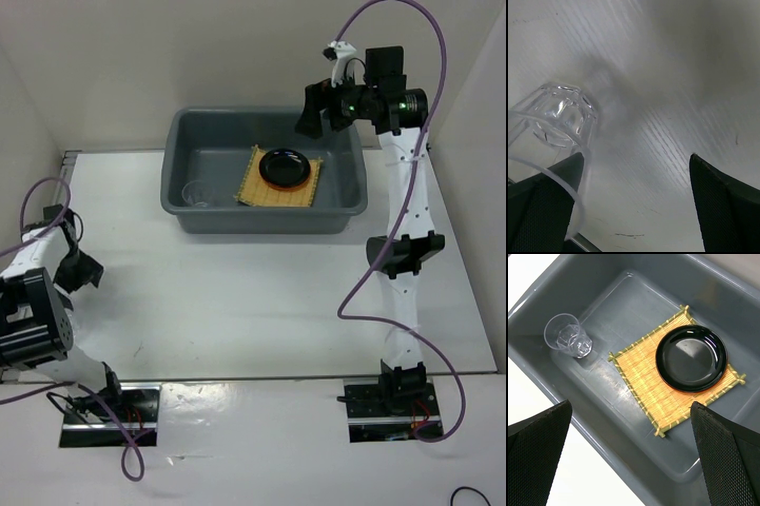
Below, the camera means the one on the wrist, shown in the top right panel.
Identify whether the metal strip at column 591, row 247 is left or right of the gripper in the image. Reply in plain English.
To reach the metal strip at column 591, row 247, the hand has to go left.
